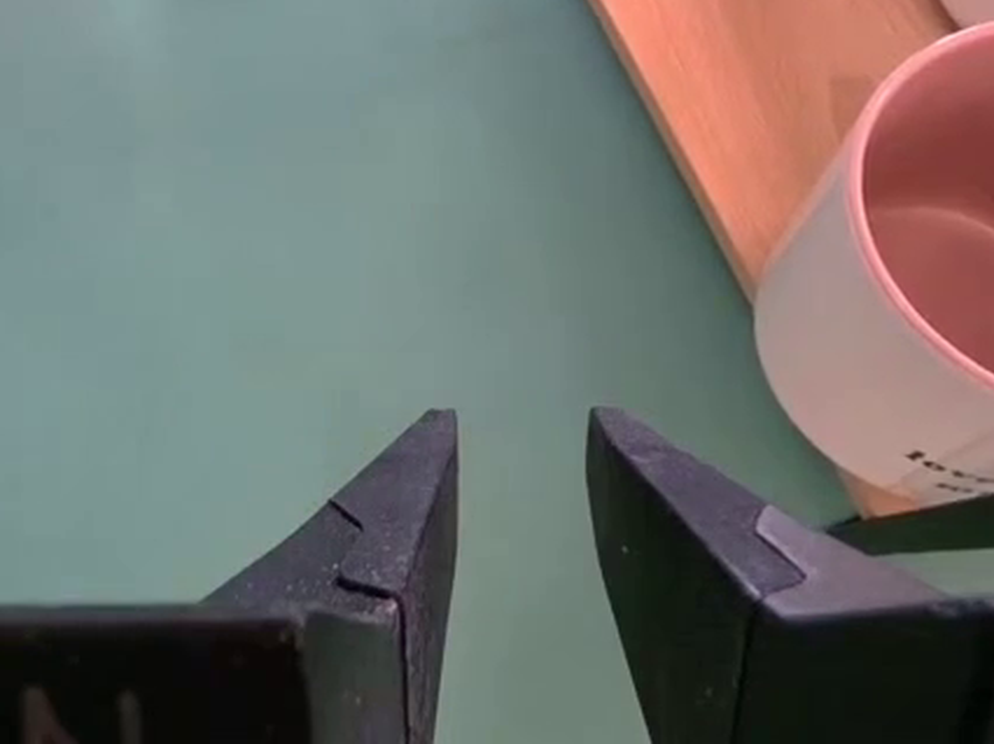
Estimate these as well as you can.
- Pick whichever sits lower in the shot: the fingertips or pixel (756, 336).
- The fingertips.
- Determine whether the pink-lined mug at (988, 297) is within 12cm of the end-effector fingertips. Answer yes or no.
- No.
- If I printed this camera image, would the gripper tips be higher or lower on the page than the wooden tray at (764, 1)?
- Lower.
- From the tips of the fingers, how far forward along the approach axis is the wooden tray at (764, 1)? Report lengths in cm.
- 22.6cm.
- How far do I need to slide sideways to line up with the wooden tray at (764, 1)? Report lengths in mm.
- Right: 106mm.
